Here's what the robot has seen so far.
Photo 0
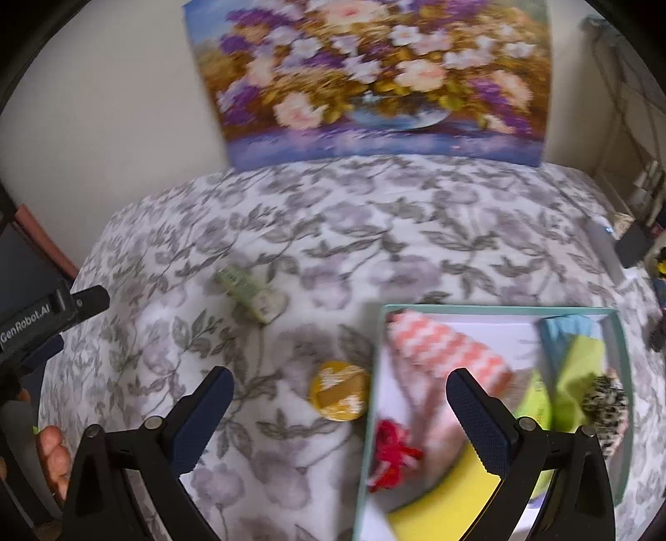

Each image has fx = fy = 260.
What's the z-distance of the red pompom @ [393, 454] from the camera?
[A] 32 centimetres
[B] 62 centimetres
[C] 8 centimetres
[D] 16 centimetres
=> [D] 16 centimetres
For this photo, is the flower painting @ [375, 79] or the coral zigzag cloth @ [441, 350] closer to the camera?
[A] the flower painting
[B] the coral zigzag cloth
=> [B] the coral zigzag cloth
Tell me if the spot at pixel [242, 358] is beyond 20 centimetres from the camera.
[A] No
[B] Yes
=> [B] Yes
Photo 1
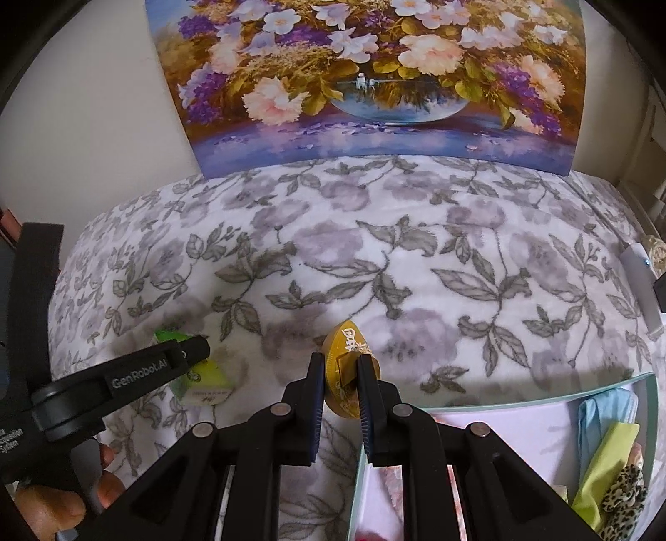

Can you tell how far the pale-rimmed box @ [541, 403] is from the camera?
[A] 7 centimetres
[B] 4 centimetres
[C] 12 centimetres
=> [C] 12 centimetres
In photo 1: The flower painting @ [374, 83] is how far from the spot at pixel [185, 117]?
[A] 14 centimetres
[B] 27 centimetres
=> [B] 27 centimetres
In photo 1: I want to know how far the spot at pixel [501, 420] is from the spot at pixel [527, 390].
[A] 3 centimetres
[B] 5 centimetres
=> [A] 3 centimetres
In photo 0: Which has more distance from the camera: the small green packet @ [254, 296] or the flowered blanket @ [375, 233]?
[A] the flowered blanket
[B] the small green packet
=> [A] the flowered blanket
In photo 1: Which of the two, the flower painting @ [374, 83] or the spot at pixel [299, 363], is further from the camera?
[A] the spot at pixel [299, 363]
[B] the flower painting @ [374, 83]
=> [B] the flower painting @ [374, 83]
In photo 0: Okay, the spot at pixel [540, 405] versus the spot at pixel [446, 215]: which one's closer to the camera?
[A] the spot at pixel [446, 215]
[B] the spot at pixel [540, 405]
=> [B] the spot at pixel [540, 405]
